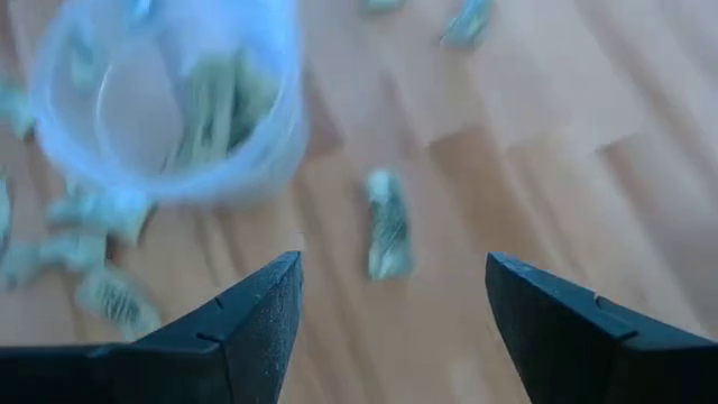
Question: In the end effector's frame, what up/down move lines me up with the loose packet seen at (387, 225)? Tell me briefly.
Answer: Shift 1.1 inches down.

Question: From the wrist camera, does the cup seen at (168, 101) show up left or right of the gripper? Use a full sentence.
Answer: To grasp the cup seen at (168, 101), the jaws have to slide left.

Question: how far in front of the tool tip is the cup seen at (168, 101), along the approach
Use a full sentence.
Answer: Moving straight along its axis, the tool tip reaches the level of the cup seen at (168, 101) after 5.7 inches.

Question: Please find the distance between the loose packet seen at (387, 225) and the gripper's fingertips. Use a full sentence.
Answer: The separation between the fingertips and the loose packet seen at (387, 225) measures 3.9 inches.

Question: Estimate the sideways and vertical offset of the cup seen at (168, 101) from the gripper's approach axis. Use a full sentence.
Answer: It's 5.4 inches left and 1.4 inches up in the gripper's frame.

